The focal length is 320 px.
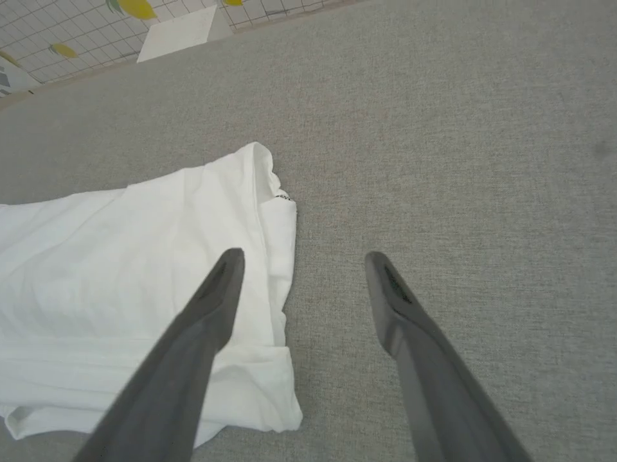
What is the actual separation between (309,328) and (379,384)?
0.049 meters

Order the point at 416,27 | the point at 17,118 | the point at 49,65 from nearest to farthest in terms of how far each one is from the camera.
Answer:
1. the point at 416,27
2. the point at 17,118
3. the point at 49,65

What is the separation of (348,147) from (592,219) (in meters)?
0.147

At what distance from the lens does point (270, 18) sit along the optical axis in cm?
81.0

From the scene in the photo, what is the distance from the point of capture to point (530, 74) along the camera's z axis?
0.709 ft

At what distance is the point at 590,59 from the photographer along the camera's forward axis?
0.210 meters

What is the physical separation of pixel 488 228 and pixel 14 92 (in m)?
1.662

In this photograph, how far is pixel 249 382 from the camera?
0.581ft

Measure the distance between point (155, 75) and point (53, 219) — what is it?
0.197 m

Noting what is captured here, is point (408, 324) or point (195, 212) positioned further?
point (195, 212)

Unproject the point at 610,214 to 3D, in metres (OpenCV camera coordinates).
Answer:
(0.161, -0.009, 0.170)

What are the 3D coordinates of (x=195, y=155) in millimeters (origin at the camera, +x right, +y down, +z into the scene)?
(-100, -67, 275)

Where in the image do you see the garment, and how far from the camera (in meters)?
(107, 289), 0.226 meters

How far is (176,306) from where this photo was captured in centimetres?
20.4

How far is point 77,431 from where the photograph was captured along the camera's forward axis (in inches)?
8.29

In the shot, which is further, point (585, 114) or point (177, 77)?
point (177, 77)

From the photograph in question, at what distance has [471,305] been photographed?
17.3 cm

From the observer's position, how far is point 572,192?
0.587ft
